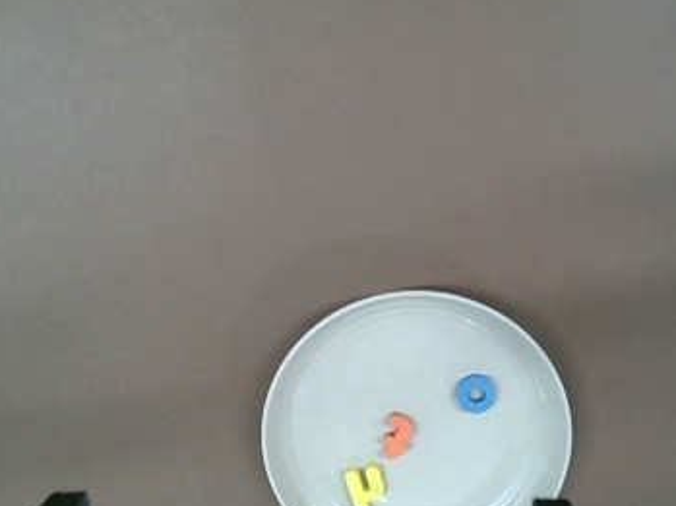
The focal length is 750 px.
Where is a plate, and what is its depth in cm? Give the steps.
Position in the image: (415, 413)
Edge pixels: (262, 435), (570, 435)
Apparent span = 570 − 262 = 308 px
Real span ≈ 19.6 cm
Distance = focal length × real span / apparent span = 750 × 19.6 / 308 = 47.7 cm
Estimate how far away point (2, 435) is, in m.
0.516
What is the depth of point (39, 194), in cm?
48.4
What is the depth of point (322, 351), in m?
0.487
